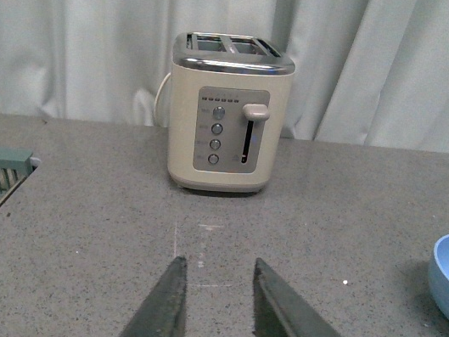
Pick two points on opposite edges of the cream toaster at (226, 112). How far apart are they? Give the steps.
True span ≈ 14.4 cm
Edge pixels: (170, 108), (283, 117)
Span in the image = √((283 - 170)² + (117 - 108)²) = 113 px
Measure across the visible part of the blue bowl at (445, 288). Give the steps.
True span ≈ 7.6 cm
Edge pixels: (442, 238), (442, 311)
Span in the image = 311 - 238 = 73 px
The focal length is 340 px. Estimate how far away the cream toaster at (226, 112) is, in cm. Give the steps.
Distance from the camera = focal length × true span / span in the image = 340 × 14.4 / 113 = 43.3 cm
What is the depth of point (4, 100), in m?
0.708
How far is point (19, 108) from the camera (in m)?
0.718
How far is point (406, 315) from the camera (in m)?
0.333
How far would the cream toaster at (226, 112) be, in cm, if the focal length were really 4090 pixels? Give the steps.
Distance from the camera = focal length × true span / span in the image = 4090 × 14.4 / 113 = 521.2 cm
